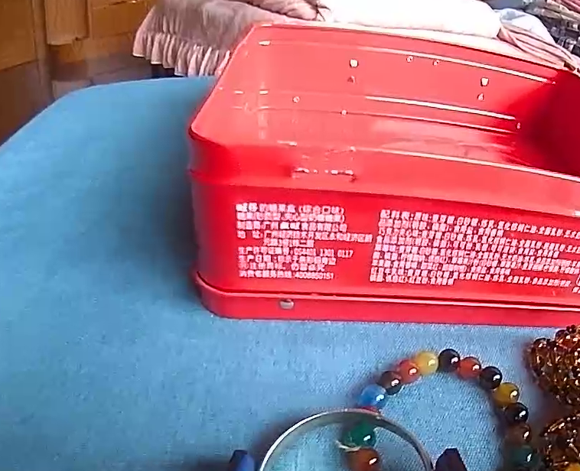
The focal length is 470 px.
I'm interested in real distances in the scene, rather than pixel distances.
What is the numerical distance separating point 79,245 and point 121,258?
28mm

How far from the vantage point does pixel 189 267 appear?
193 millimetres

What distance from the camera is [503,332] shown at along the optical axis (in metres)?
0.166

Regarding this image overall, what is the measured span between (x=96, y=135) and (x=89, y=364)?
21.7cm

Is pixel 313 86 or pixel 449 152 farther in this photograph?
pixel 313 86

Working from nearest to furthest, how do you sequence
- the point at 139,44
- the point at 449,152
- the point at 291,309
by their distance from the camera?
the point at 291,309 → the point at 449,152 → the point at 139,44

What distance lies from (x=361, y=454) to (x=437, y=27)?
1.286 metres

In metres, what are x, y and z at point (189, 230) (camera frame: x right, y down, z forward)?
(-0.046, -0.003, 0.215)

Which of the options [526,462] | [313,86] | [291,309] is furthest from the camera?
[313,86]

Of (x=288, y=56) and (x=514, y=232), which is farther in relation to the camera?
(x=288, y=56)

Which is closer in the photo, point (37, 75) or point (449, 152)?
point (449, 152)

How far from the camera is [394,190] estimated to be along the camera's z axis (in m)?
0.138

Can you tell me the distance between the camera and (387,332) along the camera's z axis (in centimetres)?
16.5

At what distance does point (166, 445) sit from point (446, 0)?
1.336 m

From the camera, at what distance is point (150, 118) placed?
0.340 metres

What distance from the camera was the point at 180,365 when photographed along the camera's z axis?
150 mm

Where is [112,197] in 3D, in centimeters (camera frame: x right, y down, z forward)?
(-9.5, -2.4, 24.2)

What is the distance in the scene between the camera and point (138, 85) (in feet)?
1.372

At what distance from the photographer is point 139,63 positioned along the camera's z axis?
297.1 centimetres

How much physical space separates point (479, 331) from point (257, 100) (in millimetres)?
243

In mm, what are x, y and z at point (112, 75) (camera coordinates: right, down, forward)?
(-1233, -1162, 3004)

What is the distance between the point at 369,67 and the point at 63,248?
0.243m

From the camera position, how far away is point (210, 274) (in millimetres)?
161
